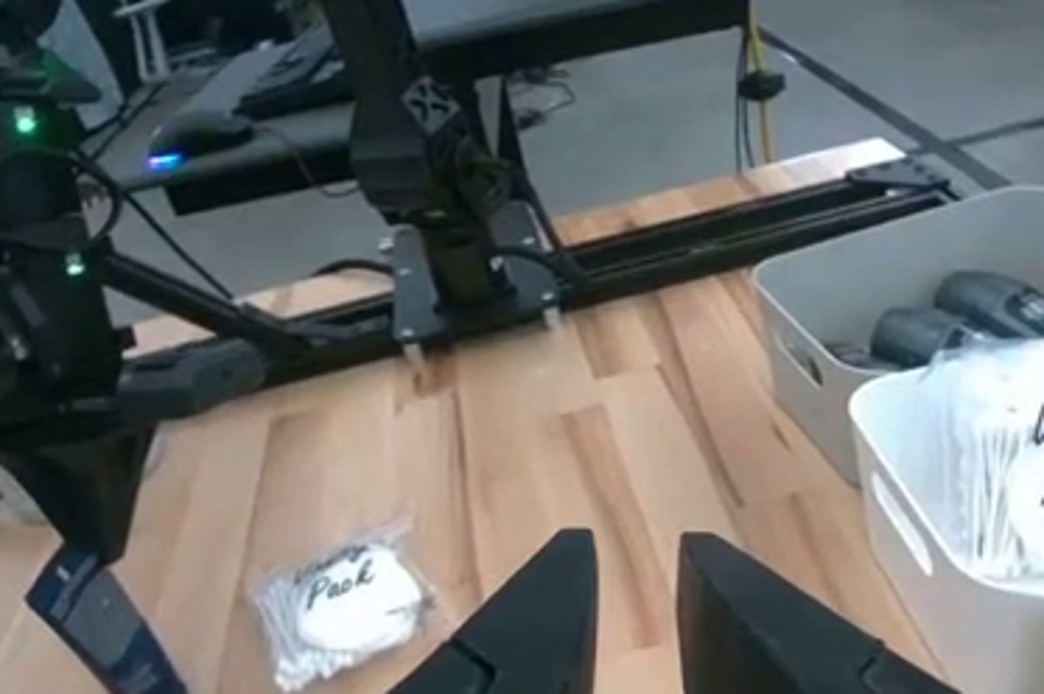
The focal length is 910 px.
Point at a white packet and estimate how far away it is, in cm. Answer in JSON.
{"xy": [345, 603], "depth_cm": 44.9}
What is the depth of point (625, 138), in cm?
346.4
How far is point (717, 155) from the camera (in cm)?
312.1
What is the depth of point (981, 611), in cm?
32.5
